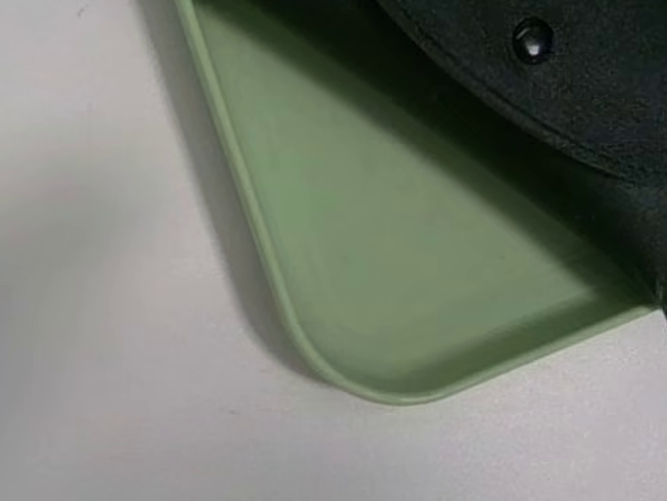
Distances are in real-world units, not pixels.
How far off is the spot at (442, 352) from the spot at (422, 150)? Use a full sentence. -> The spot at (442, 352) lies at a distance from the spot at (422, 150) of about 2.1 inches.
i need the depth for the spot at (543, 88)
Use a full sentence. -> In camera coordinates, the spot at (543, 88) has a depth of 8.3 inches.
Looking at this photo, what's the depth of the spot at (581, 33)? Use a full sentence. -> In this image, the depth of the spot at (581, 33) is roughly 8.4 inches.
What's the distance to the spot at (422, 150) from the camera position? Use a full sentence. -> The spot at (422, 150) sits 9.6 inches from the camera.
